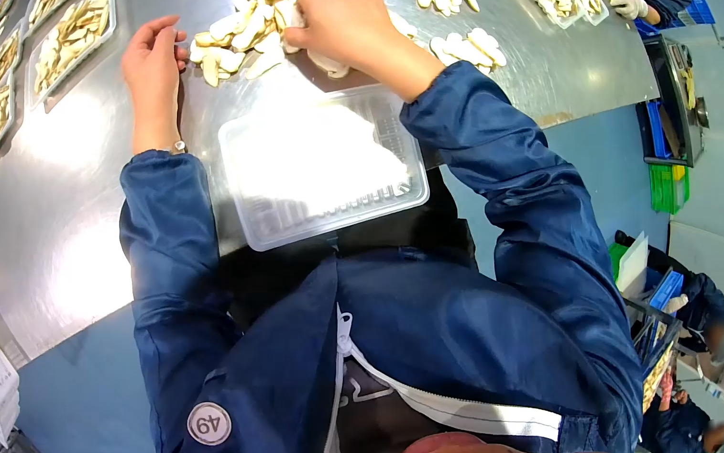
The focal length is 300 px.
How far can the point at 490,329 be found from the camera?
0.552ft

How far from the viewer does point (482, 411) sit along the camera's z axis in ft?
0.370

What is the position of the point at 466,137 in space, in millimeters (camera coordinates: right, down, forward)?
(92, -80, 241)

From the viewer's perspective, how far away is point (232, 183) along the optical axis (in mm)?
299

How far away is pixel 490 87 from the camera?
0.772 ft

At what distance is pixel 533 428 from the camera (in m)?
0.103

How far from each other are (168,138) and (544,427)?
1.249 feet

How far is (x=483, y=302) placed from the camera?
0.180m

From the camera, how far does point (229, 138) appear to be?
0.946 feet

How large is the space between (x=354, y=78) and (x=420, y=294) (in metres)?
0.265

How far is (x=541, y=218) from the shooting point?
0.218m

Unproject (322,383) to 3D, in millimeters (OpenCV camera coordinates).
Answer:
(-24, 93, 156)

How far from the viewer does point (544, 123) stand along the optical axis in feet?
1.250

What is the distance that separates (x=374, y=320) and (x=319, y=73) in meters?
0.278

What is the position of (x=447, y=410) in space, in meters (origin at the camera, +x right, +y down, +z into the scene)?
(0.042, 0.090, 0.119)
